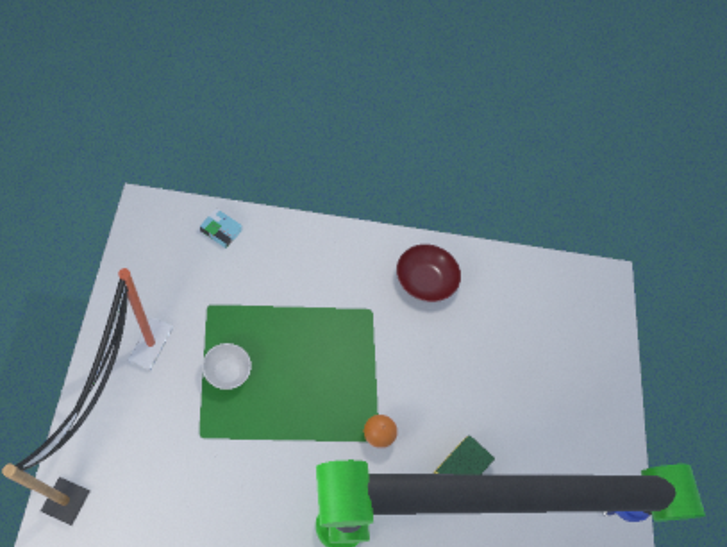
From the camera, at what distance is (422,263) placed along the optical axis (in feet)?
5.37

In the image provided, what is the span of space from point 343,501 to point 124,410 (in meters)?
0.70

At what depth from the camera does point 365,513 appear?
2.814 ft

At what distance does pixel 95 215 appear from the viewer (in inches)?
94.81

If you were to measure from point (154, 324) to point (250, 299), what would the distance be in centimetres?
23.8

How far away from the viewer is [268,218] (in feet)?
5.36

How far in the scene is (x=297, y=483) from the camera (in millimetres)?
1329

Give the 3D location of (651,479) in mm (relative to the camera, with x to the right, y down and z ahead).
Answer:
(477, 346, 1101)

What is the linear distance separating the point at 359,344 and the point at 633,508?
2.169 feet

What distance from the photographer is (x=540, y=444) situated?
4.806ft

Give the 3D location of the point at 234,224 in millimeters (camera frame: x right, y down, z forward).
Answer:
(-323, -124, 1578)

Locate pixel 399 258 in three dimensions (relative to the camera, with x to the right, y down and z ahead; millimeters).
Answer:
(85, -36, 1592)

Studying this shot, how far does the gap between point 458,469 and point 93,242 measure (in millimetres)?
1675

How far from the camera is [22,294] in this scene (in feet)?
7.23

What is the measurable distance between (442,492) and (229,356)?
2.194ft

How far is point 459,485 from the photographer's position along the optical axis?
3.104 ft

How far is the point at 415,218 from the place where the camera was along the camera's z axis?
103.68 inches
